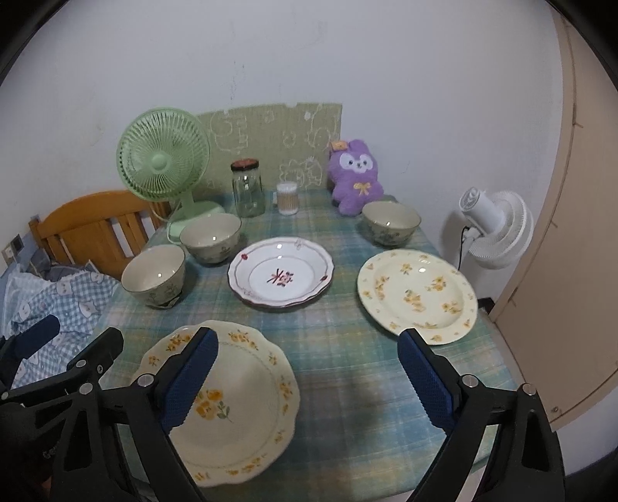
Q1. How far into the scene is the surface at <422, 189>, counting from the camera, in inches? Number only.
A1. 28.1

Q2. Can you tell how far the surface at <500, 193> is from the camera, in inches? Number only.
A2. 23.5

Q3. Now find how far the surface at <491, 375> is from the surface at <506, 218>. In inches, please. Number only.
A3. 22.5

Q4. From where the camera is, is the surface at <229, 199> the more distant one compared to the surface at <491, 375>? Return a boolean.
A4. True

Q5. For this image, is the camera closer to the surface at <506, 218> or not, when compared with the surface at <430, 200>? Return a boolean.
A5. True

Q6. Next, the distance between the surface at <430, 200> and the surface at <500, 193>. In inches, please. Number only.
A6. 11.0

